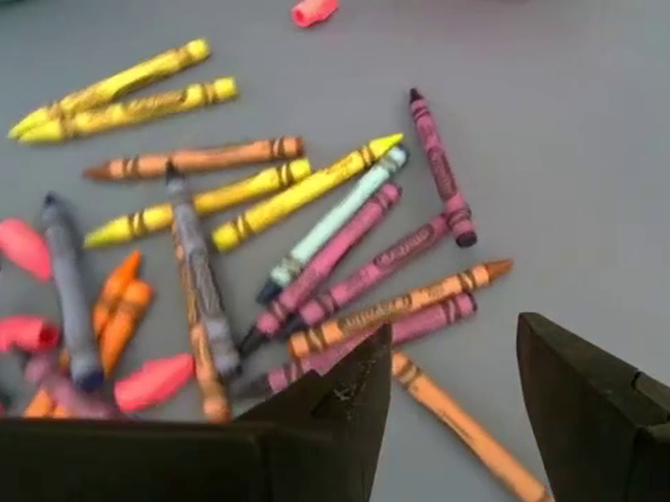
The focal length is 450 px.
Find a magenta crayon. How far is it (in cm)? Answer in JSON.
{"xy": [457, 208], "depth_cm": 18.1}
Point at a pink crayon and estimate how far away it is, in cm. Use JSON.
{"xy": [425, 236], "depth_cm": 18.1}
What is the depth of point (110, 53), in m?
0.220
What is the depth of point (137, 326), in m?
0.166
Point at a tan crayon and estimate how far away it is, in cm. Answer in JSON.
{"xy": [205, 159], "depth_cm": 19.1}
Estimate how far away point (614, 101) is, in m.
0.226
